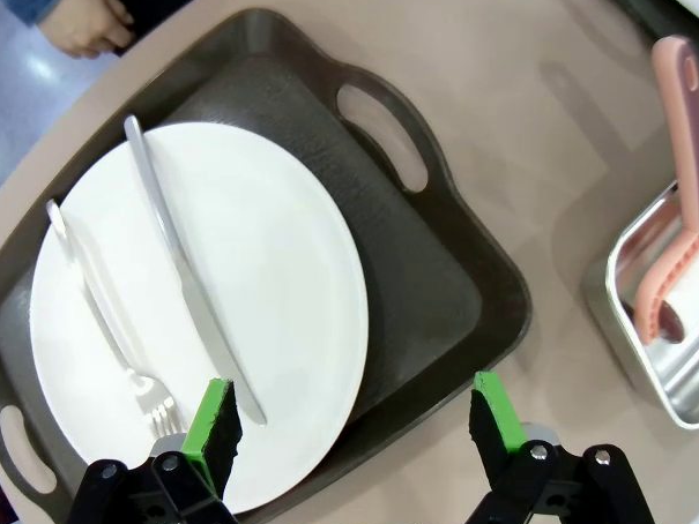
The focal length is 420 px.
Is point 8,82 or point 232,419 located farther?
point 8,82

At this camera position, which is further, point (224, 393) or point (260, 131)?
point (260, 131)

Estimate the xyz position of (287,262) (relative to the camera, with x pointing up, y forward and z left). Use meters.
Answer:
(0.000, 0.241, 0.036)

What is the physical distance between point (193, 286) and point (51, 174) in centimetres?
19.2

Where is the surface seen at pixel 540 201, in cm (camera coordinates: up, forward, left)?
(3.8, 24.3, -12.0)

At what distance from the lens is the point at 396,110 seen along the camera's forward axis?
0.226m

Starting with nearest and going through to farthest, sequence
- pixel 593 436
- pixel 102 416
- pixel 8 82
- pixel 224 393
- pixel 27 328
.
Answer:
pixel 224 393, pixel 593 436, pixel 102 416, pixel 27 328, pixel 8 82

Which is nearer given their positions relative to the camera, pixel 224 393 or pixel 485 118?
pixel 224 393

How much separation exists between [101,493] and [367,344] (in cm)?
18.2

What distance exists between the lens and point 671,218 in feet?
0.693

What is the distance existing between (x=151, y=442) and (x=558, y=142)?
1.105 ft

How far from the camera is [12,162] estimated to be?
4.181 ft

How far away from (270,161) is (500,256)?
0.144 meters

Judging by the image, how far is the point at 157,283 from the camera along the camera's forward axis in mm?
255

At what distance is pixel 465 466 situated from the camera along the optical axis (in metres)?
0.230

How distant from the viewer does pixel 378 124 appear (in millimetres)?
262

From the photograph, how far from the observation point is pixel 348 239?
0.231 meters

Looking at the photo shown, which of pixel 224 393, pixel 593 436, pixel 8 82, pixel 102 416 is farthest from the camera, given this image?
pixel 8 82

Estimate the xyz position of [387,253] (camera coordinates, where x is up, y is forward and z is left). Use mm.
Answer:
(5, 250, -23)

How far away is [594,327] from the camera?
0.230m

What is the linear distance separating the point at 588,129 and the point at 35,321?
42.6 cm

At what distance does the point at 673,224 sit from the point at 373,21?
0.823ft

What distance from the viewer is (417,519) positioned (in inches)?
9.01
